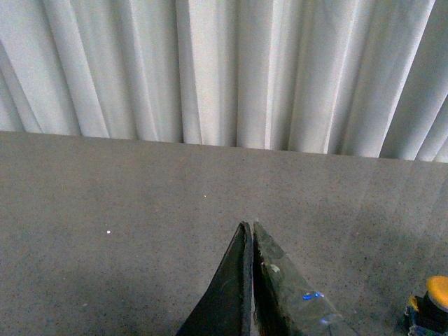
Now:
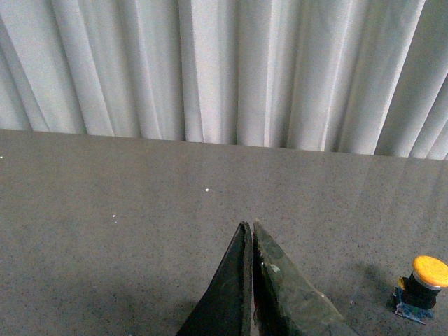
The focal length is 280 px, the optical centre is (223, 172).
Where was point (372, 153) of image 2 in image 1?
[377, 156]
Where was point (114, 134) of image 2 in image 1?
[109, 135]
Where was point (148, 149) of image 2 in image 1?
[144, 152]
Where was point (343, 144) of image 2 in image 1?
[347, 146]
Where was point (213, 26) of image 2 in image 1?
[212, 24]
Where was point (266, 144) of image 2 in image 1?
[267, 146]
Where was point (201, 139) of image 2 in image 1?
[200, 141]
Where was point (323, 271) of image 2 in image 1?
[328, 287]
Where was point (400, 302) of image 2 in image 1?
[414, 324]
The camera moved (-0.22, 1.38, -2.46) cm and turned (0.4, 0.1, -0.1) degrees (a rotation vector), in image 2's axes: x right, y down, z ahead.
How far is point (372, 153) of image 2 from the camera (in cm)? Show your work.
In image 1: (377, 156)
Lens distortion: small
Without the rotation = (377, 156) rotated by (-0.4, -0.1, 0.1) degrees = (376, 158)
Parallax in y = 158 − 153 = 5 px, too small to triangulate
Estimated depth ≈ 66.6 cm
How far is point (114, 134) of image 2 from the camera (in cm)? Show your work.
In image 1: (109, 135)
Lens distortion: small
Without the rotation = (109, 135) rotated by (-0.4, -0.1, 0.1) degrees = (109, 137)
Parallax in x = 109 − 114 = -5 px, too small to triangulate
Estimated depth ≈ 73.9 cm
